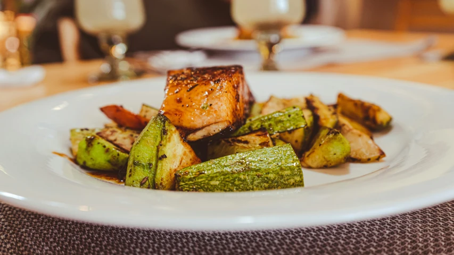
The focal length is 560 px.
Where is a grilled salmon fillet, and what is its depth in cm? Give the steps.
Pixel: (206, 100)
Opposite edges: (161, 107), (251, 94)
Span in the image = √((251 - 161)² + (107 - 94)²) = 91 px
True span ≈ 5.9 cm
Distance from the camera = focal length · true span / span in the image = 560 · 5.9 / 91 = 36.3 cm
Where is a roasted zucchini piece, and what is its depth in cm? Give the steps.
Pixel: (245, 172)
Opposite edges: (176, 179), (300, 166)
Span in the image = √((300 - 176)² + (179 - 166)²) = 125 px
True span ≈ 6.9 cm
Distance from the camera = focal length · true span / span in the image = 560 · 6.9 / 125 = 30.9 cm
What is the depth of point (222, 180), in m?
0.308
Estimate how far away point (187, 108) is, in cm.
35.4
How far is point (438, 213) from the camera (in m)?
0.313
